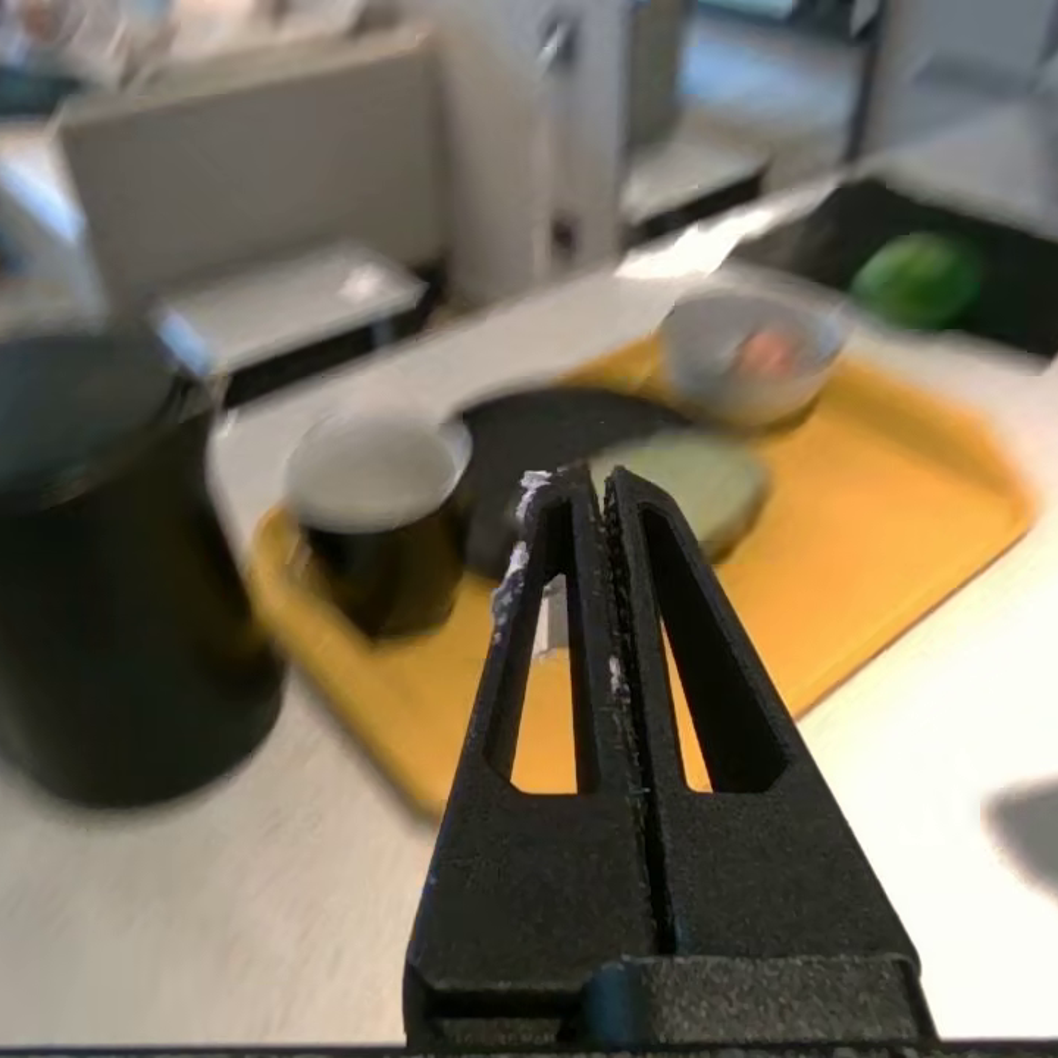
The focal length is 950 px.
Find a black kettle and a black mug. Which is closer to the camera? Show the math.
Black kettle: pixel (22, 453), depth: about 33.5 cm
Black mug: pixel (375, 465), depth: about 50.6 cm
Compare the depths: 33.5 < 50.6
Closer to the camera: black kettle
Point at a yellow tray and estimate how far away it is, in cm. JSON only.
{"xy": [898, 509], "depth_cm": 59.0}
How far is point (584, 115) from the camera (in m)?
1.952
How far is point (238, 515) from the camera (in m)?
0.592
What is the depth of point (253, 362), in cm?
193.7
